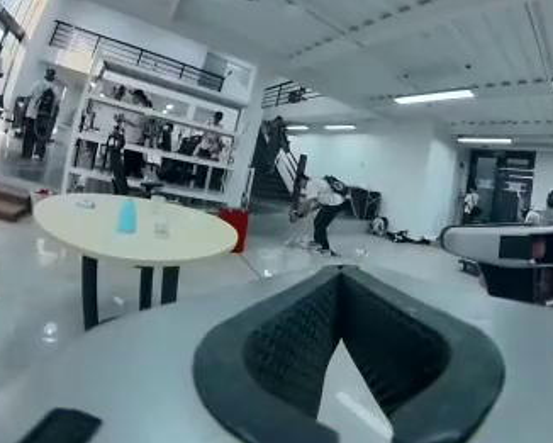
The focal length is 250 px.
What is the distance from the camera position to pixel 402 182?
5.16 m

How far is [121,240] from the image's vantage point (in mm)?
1004

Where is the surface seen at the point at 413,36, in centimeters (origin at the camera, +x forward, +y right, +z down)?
(205.8, 147.3, -200.9)

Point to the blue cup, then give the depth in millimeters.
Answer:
[128,214], 1073 millimeters

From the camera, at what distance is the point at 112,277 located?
7.008 feet

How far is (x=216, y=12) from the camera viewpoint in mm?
2627

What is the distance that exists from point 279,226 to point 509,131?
509.7 cm

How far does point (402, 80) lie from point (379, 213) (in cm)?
318.3

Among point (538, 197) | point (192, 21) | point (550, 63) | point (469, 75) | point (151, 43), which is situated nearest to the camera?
point (550, 63)

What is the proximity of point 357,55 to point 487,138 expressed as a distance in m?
3.70

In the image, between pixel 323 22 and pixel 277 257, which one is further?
pixel 277 257

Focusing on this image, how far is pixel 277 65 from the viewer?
3.59m

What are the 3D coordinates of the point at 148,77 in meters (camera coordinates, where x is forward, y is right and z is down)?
(2.684, -1.615, -1.598)

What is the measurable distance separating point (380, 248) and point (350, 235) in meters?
0.93

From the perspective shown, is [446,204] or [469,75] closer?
[469,75]

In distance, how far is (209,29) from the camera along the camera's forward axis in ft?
9.77

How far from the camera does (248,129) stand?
3457 millimetres

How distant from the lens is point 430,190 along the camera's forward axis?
4860 mm
